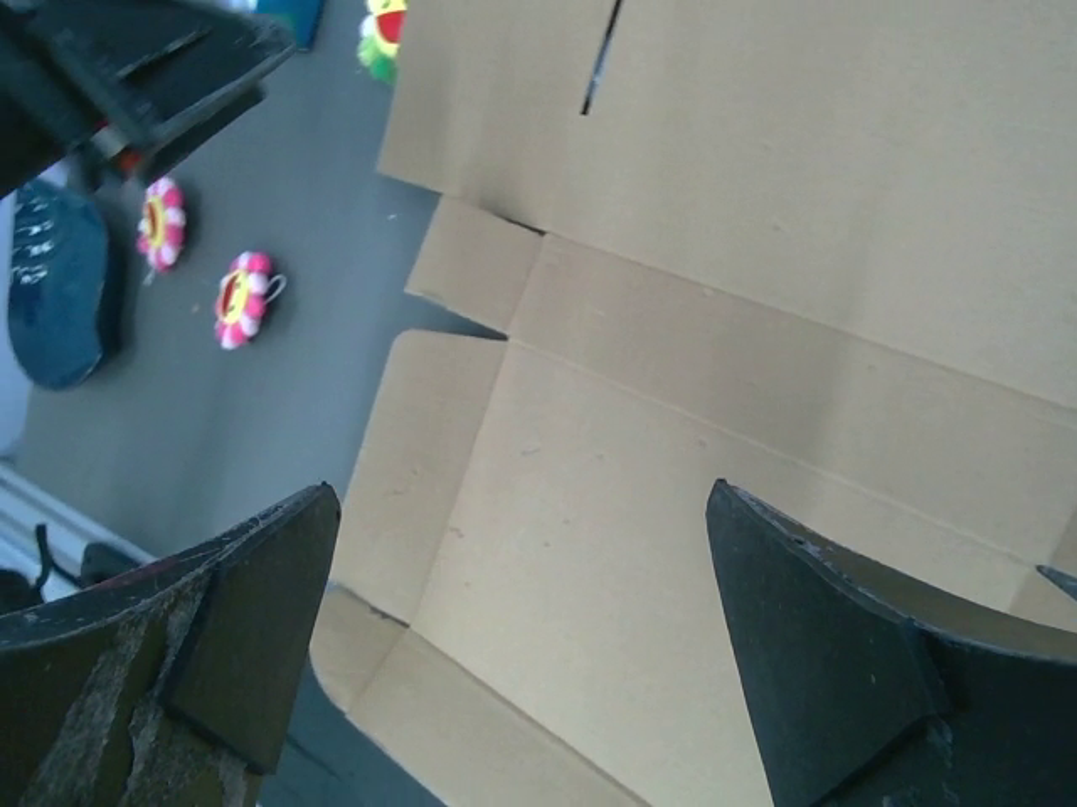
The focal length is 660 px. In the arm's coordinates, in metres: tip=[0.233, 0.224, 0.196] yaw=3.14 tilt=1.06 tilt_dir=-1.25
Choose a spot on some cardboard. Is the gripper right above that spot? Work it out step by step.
Cardboard: at (795, 290)
Spot straight below the gripper: (715, 488)
Error right in the picture ~ 0.039 m
Error up in the picture ~ 0.089 m
Picture right, in the arm's axes = (cos(yaw), sin(yaw)) = (cos(3.14), sin(3.14)) = (-1.000, 0.002)
Picture up, in the arm's axes = (-sin(yaw), cos(yaw)) = (-0.002, -1.000)
Move = error right * picture right + error up * picture up = 0.039 * (-1.000, 0.002) + 0.089 * (-0.002, -1.000) = (-0.039, -0.089) m
Target = tip + move = (0.233, 0.224) + (-0.039, -0.089) = (0.194, 0.135) m
Distance to move = sqrt((-0.039)**2 + (-0.089)**2) = 0.097 m
Lined up (within 0.02 m)? 0.097 >= 0.02, so no
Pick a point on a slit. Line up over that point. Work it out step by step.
Slit: at (603, 49)
Spot straight below the gripper: (715, 488)
Error right in the picture ~ -0.041 m
Error up in the picture ~ 0.212 m
Picture right, in the arm's axes = (cos(yaw), sin(yaw)) = (cos(3.14), sin(3.14)) = (-1.000, 0.002)
Picture up, in the arm's axes = (-sin(yaw), cos(yaw)) = (-0.002, -1.000)
Move = error right * picture right + error up * picture up = -0.041 * (-1.000, 0.002) + 0.212 * (-0.002, -1.000) = (0.041, -0.212) m
Target = tip + move = (0.233, 0.224) + (0.041, -0.212) = (0.274, 0.012) m
Distance to move = sqrt(0.041**2 + (-0.212)**2) = 0.216 m
Lined up to begin with (within 0.02 m)? 0.216 >= 0.02, so no
